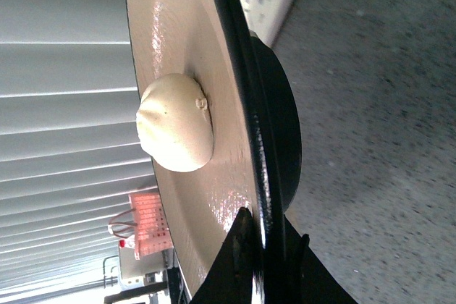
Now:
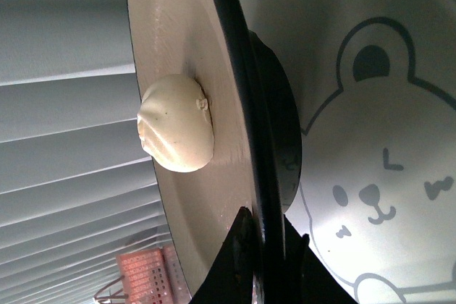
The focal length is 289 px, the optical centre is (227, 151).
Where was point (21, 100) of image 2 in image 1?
[88, 12]
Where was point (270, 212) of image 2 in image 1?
on the gripper
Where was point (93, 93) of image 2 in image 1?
hidden
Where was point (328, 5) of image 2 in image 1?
out of view
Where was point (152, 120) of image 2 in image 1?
moved
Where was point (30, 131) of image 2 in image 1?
[90, 37]
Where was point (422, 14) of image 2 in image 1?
out of view
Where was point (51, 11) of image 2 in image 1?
out of view
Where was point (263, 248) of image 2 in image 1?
on the gripper
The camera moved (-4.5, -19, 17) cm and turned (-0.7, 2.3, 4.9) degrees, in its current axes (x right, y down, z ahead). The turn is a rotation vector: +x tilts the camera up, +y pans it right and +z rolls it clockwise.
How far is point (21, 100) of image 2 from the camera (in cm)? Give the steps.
In image 1: (88, 12)
Lens distortion: small
Without the rotation = (88, 12) rotated by (0.7, -2.3, -4.9) degrees = (61, 18)
Shift in y = 18 − 100 = -82 px
Pixels from centre = 18 − 151 = -133 px
Depth = (focal length × move down − pixels from centre × move ahead) / shift = (289 × (-19) − (-133) × 17) / (-82) = (-5491 − (-2261)) / (-82) = -3230 / (-82) = 39.4 cm
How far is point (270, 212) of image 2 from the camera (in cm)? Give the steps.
In image 1: it moves with the camera, so can't triangulate
Depth by eye ≈ 6.7 cm
